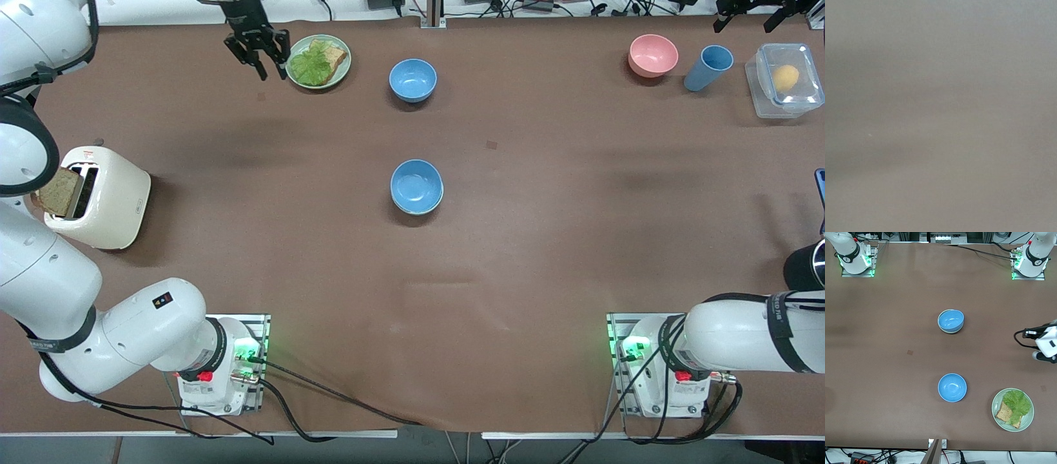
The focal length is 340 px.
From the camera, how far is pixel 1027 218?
0.473 m

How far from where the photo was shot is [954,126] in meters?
0.423

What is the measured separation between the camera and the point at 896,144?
1.391 ft

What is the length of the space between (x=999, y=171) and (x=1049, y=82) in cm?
13.0

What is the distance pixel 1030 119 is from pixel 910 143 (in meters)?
0.153

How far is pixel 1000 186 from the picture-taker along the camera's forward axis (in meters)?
0.453

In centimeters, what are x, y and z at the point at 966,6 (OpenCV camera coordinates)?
(2.8, -11.7, 38.4)

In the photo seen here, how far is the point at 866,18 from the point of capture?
38.0 cm

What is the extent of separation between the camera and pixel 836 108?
0.405 meters

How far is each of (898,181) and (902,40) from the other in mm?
175

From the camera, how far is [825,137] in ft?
1.360

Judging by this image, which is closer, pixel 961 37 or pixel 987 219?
pixel 961 37

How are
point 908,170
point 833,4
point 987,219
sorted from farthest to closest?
point 987,219 > point 908,170 > point 833,4

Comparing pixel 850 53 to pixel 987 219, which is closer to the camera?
pixel 850 53

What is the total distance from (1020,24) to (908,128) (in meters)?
0.177

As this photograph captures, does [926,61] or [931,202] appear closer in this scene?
[926,61]

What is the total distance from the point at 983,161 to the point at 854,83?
0.184 m

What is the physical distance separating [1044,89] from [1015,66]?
0.048m

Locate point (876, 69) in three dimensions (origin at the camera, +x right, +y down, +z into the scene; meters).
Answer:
(-0.071, -0.051, 0.396)

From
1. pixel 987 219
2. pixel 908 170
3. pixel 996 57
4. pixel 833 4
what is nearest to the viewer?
pixel 833 4

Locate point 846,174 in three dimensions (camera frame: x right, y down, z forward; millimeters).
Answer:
(-117, 74, 431)

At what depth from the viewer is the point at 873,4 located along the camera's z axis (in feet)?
1.233

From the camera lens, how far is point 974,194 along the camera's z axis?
45.4 centimetres
